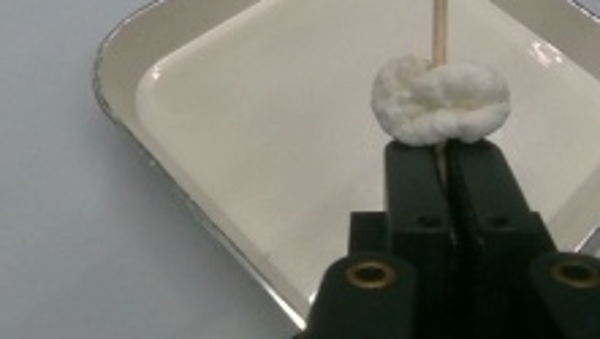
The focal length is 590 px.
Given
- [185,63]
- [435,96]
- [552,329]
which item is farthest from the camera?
[185,63]

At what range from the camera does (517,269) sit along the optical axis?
0.073 metres

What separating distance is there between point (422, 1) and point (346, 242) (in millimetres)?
106

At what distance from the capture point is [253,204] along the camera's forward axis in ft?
0.599

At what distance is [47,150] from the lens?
0.194 m

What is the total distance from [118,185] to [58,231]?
0.068 feet

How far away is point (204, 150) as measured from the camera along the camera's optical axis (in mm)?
192

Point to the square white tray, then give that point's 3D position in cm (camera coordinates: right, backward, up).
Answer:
[207,112], at (-3.0, -19.9, 1.9)

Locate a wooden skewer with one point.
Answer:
[441, 23]

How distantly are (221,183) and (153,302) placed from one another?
4.0 cm

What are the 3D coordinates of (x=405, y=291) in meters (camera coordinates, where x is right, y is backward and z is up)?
(0.012, -0.067, -0.014)

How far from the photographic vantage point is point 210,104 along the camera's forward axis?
200 mm

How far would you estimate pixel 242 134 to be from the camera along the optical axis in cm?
19.5

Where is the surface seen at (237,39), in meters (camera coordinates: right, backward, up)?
(-0.022, -0.214, 0.047)

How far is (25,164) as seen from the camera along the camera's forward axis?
0.191m

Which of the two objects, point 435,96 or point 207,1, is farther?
point 207,1

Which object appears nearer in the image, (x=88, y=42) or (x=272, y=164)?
(x=272, y=164)

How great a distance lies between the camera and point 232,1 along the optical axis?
21.6 centimetres

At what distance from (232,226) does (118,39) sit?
71 millimetres
